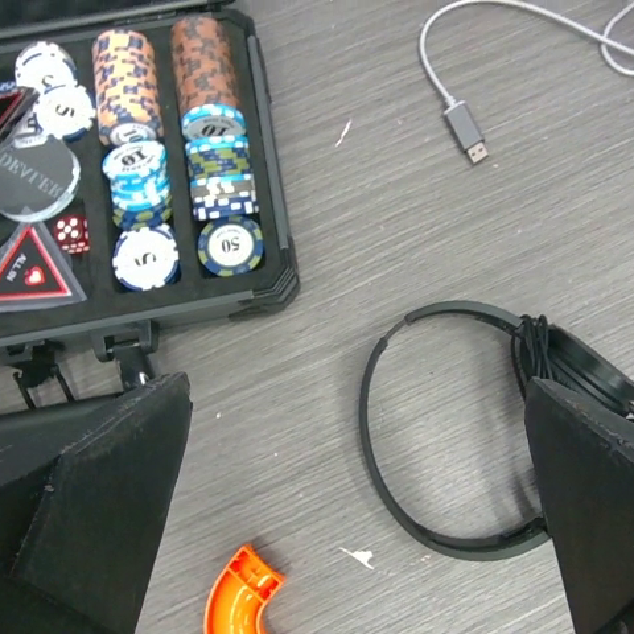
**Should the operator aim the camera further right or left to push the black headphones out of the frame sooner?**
left

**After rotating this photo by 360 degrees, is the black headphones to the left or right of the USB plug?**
right

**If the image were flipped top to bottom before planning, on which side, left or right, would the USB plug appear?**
right

